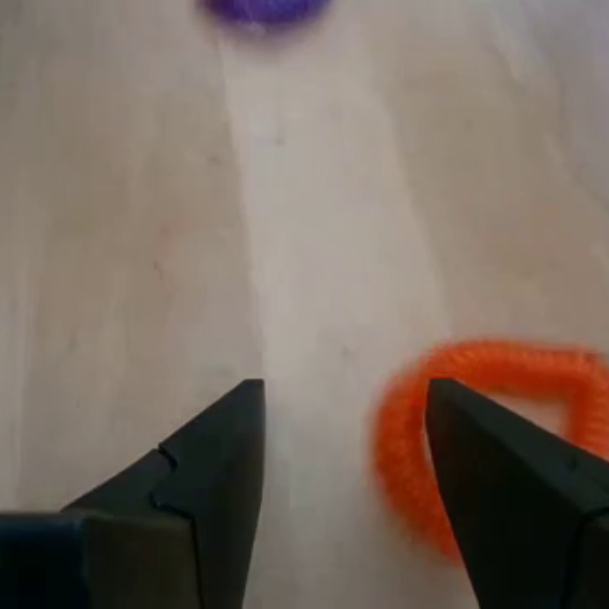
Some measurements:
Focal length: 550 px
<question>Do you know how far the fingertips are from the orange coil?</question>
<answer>0.055 m.</answer>
